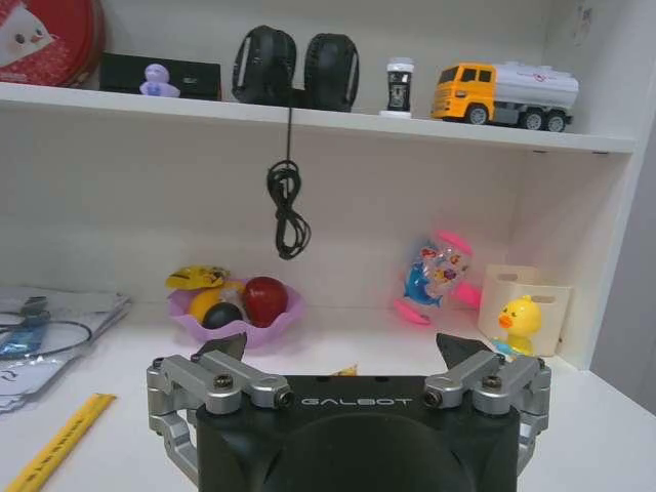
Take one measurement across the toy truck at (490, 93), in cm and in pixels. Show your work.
Real size ≈ 20.0 cm
Edges: (436, 88), (574, 101)
Size in pixels = √((574 - 436)² + (101 - 88)²) = 139 px
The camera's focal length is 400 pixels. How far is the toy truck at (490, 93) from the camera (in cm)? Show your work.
Distance = focal length · real size / size in pixels = 400 · 20.0 / 139 = 57.6 cm
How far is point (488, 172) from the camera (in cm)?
76.0
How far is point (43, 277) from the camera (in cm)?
71.1
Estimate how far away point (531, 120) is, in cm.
57.0
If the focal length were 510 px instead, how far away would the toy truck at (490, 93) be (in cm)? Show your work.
Distance = focal length · real size / size in pixels = 510 · 20.0 / 139 = 73.4 cm
